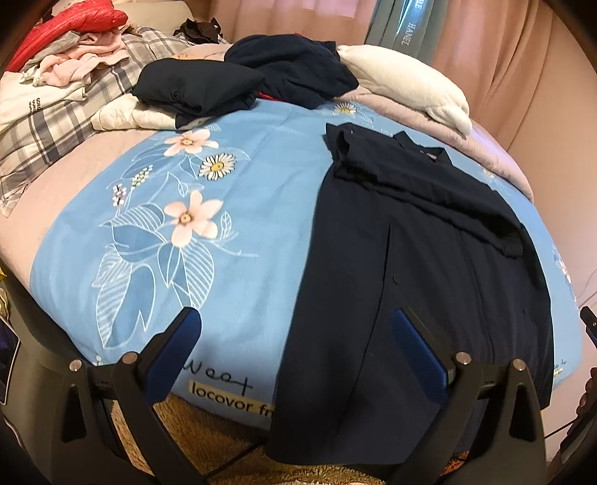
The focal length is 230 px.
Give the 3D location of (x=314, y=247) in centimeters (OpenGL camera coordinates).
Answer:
(1.6, -0.3, -23.9)

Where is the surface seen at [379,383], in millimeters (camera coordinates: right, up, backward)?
(69, -119, -162)

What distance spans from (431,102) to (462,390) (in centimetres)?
85.4

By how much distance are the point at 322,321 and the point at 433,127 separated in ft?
2.62

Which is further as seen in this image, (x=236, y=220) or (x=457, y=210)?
(x=457, y=210)

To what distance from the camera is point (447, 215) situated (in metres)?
0.33

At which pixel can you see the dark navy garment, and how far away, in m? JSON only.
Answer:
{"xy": [422, 269], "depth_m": 0.248}

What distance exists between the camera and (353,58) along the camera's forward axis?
1.909 feet

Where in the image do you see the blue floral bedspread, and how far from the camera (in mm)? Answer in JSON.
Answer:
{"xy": [239, 194], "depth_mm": 288}

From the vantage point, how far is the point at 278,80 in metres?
0.51

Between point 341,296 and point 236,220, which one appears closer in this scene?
point 341,296

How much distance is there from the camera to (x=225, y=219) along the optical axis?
25.5 centimetres

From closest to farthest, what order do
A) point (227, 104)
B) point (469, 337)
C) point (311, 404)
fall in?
point (311, 404) < point (469, 337) < point (227, 104)

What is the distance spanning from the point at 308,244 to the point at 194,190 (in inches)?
6.62

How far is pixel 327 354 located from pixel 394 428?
96 mm

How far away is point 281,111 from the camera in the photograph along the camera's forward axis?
509mm

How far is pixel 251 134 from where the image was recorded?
399 mm

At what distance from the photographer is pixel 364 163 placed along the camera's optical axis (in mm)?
323

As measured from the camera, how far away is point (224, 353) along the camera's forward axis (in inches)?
6.55
